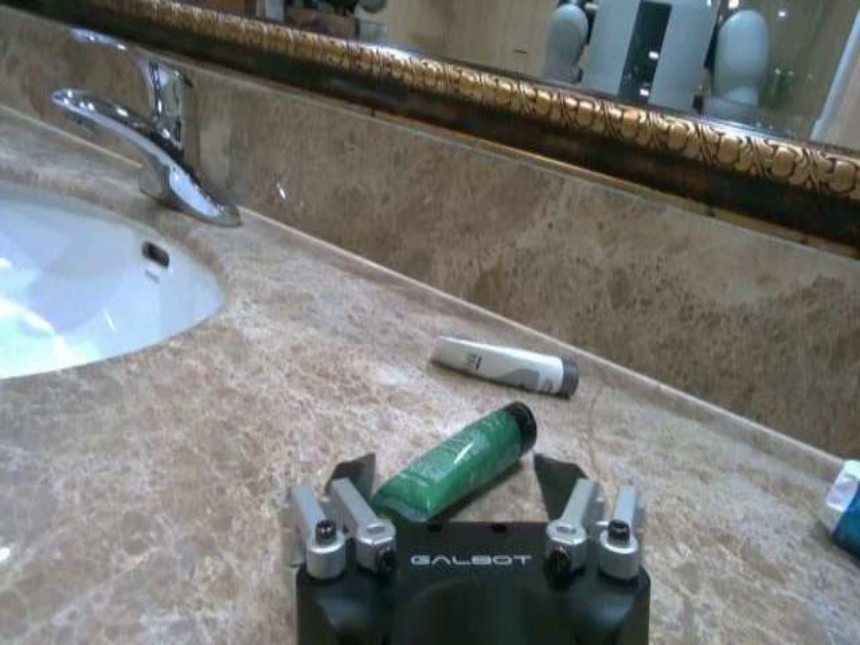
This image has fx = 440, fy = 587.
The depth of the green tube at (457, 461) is 21 centimetres.
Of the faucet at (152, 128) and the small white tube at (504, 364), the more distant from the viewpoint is the faucet.
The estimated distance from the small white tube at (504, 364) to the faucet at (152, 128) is 42 centimetres.
